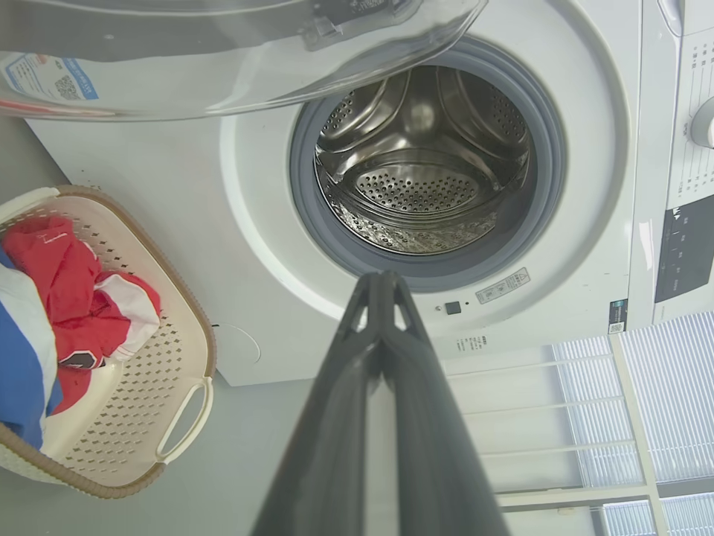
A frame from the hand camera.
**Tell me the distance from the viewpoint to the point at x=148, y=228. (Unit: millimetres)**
about 548 millimetres

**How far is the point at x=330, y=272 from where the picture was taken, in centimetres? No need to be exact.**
about 57 centimetres

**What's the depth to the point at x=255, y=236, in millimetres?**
about 537 millimetres

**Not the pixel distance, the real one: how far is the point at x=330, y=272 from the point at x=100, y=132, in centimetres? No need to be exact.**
about 34 centimetres

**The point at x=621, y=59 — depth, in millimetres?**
about 332 millimetres

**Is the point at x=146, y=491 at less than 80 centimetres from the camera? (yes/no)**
yes

